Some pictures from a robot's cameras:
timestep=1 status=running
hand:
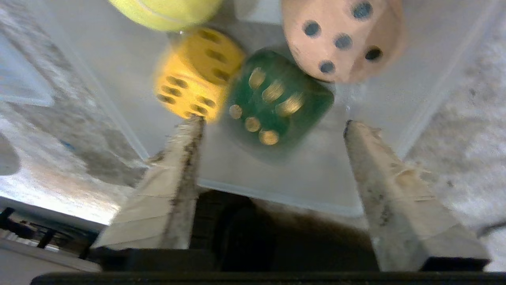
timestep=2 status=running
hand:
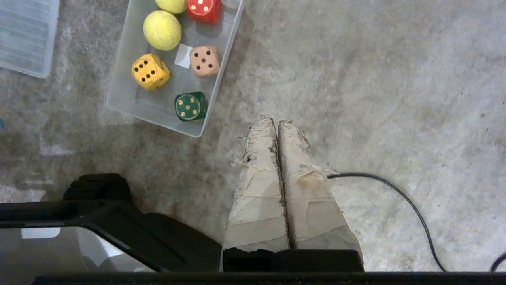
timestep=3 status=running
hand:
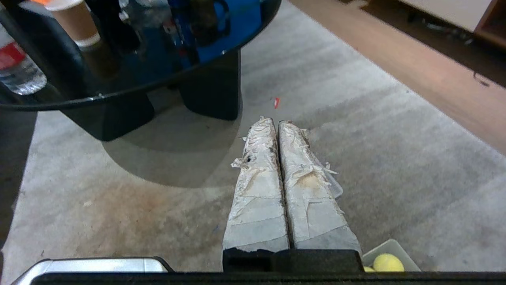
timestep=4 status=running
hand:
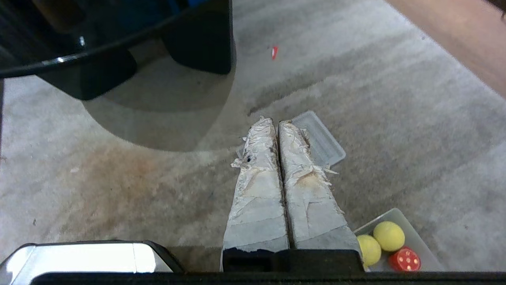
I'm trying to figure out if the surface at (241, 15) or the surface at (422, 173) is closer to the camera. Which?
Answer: The surface at (422, 173).
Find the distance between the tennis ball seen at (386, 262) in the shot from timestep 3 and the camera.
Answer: Around 60.0 centimeters.
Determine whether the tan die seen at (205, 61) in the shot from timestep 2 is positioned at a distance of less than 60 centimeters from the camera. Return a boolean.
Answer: True
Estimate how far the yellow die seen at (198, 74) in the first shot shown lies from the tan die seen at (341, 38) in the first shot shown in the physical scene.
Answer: Around 8.1 centimeters.
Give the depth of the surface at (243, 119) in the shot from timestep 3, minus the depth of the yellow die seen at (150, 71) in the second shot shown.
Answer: 57.6 centimeters.
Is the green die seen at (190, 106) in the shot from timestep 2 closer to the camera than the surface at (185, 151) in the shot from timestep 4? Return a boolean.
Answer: True
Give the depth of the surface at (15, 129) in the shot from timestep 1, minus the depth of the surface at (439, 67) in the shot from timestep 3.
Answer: -69.5 centimeters.
